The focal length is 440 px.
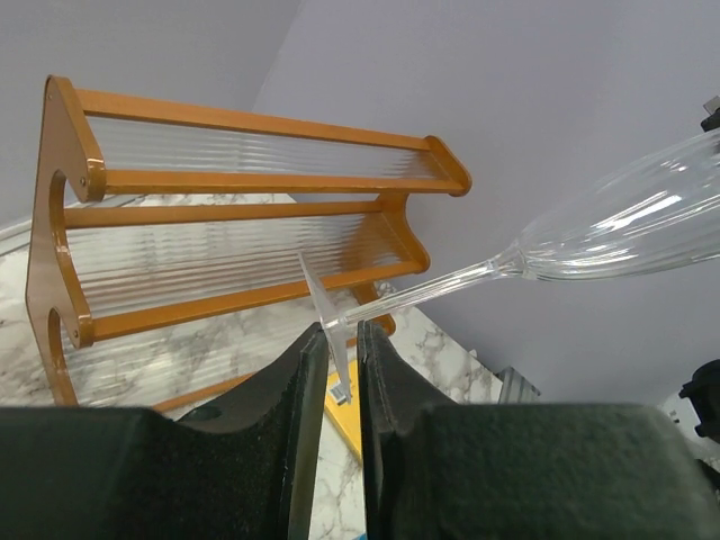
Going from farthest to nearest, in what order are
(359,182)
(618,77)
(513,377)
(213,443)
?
(513,377) → (618,77) → (359,182) → (213,443)

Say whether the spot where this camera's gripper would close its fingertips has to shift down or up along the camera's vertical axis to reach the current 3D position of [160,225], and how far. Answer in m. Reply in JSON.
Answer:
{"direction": "up", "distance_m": 0.075}

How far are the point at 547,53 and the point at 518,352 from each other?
0.552 m

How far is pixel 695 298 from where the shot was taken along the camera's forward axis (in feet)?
2.341

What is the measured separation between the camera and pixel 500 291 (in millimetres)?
854

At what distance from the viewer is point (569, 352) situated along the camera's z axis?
854 millimetres

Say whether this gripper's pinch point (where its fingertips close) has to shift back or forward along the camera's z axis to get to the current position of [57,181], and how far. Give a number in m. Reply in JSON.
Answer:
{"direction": "forward", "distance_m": 0.204}

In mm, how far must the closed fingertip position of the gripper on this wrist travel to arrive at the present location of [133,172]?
252

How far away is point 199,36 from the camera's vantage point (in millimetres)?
604

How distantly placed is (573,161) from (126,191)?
2.102ft

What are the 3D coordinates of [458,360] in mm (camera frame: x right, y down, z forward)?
(185, 166, 865)

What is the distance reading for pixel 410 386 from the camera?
0.289 ft

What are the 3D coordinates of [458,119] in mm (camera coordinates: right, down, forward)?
(158, -261, 737)

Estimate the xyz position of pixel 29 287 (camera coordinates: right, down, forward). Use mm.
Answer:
(-356, 12, 465)

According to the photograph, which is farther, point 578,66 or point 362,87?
point 362,87

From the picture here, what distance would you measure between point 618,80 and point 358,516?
696 mm

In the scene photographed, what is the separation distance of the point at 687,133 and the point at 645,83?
93 millimetres

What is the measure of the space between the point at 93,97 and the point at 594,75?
0.632 metres

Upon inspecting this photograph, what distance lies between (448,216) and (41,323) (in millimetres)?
639

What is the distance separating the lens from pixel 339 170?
1.700 ft

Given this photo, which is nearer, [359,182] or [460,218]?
[359,182]

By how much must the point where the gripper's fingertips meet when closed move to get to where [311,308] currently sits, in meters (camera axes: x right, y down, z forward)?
(-0.081, 0.036, 0.588)

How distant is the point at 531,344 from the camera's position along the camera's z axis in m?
0.882

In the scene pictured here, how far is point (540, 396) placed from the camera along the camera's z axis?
0.924 metres

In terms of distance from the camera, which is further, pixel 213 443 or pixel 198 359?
pixel 198 359

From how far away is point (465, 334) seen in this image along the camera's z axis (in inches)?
36.77

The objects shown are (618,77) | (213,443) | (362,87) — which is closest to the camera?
(213,443)
